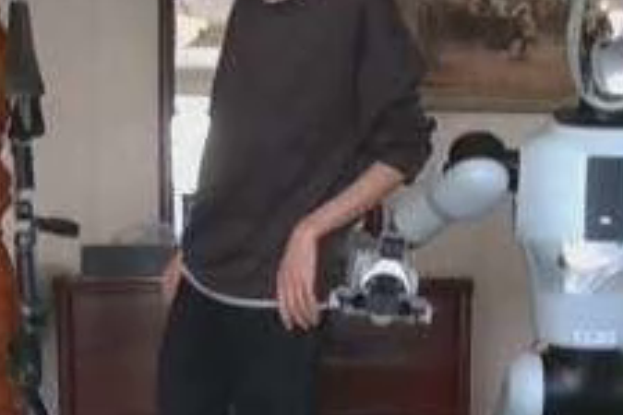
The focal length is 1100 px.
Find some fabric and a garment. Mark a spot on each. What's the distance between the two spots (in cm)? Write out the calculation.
Fabric: pixel (314, 103), depth ≈ 195.4 cm
Garment: pixel (228, 358), depth ≈ 214.5 cm
Difference across the image ≈ 48.9 cm
Depth difference = 214.5 − 195.4 = 19.1 cm
Distance = √(difference across the image² + depth difference²) = √(48.9² + 19.1²) = 52.5 cm
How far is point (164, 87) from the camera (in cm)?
337.7
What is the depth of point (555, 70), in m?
3.469
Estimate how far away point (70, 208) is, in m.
3.416
